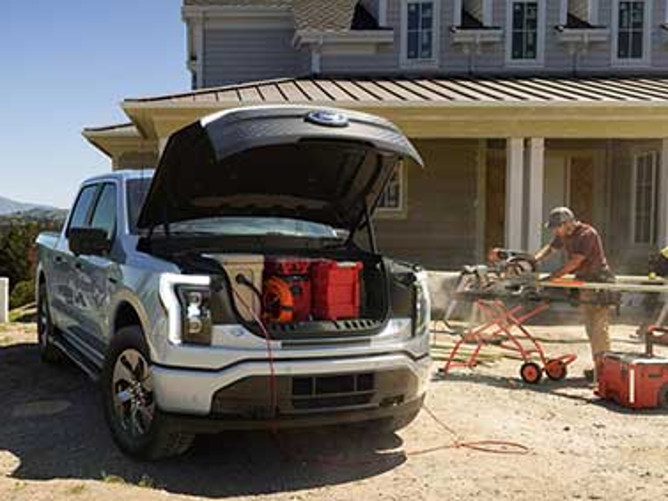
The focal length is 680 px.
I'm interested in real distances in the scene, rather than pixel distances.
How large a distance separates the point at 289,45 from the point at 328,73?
2170mm

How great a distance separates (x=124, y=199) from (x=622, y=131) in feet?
30.7

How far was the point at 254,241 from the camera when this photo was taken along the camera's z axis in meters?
5.05

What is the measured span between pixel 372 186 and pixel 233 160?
1.14 metres

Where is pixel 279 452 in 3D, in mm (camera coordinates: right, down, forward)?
(-365, 1326, 4514)

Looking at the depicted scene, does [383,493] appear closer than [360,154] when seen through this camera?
Yes

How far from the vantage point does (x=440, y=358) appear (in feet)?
24.7

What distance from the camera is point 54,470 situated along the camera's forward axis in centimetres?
406

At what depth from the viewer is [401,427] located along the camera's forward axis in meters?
4.71

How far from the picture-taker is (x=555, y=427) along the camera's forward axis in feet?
17.3

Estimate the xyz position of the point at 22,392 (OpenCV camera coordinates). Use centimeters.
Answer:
(-275, 125, 593)

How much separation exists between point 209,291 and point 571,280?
384 cm

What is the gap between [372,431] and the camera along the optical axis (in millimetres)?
4975

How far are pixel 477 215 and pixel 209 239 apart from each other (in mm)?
9766

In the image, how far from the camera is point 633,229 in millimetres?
14045

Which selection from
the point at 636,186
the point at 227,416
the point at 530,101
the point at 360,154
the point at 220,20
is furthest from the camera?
the point at 220,20

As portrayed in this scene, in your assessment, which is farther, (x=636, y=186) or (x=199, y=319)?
(x=636, y=186)

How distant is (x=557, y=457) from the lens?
456cm

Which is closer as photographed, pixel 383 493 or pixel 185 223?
pixel 383 493

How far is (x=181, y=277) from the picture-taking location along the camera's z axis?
386 centimetres

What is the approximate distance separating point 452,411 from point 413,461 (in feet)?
4.24

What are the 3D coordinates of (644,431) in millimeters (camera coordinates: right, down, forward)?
(2308, 1347, 5259)

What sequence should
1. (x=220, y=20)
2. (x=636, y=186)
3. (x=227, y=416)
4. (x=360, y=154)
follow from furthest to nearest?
(x=220, y=20) → (x=636, y=186) → (x=360, y=154) → (x=227, y=416)
